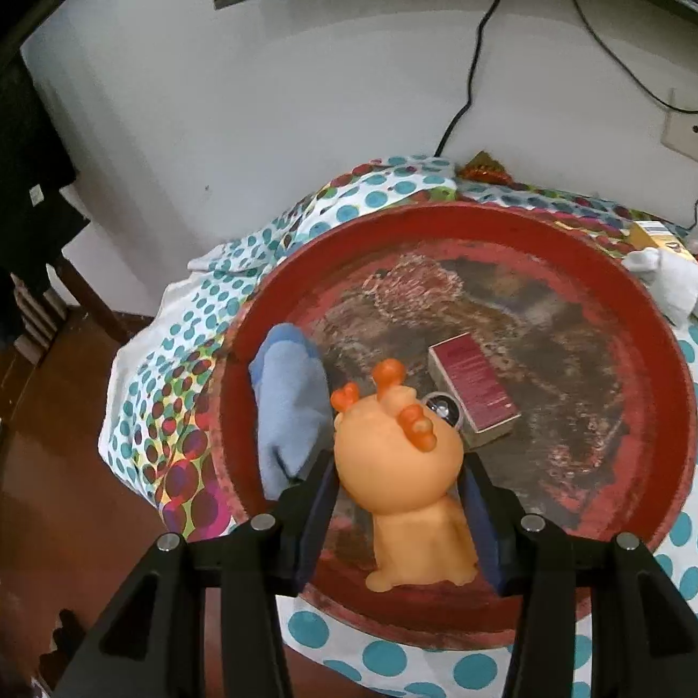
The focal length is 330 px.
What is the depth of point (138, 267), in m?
0.781
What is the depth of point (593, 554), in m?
0.063
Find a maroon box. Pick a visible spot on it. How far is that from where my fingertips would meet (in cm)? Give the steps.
Where the fingertips would meet: at (396, 456), depth ≈ 13.1 cm
Maroon box: at (460, 369), depth ≈ 19.0 cm
Forward = object depth − fingertip depth = 19.0 − 13.1 = 5.9 cm
Right of the fingertips ≈ 3.7 cm
Down from the fingertips ≈ -3.5 cm
Total distance = √(forward² + right² + down²) = √(5.9² + 3.7² + (-3.5)²) = 7.8 cm
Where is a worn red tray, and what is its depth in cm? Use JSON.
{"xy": [580, 347], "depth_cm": 22.6}
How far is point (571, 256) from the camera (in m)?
0.253
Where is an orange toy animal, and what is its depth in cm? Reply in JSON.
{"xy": [398, 456], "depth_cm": 9.7}
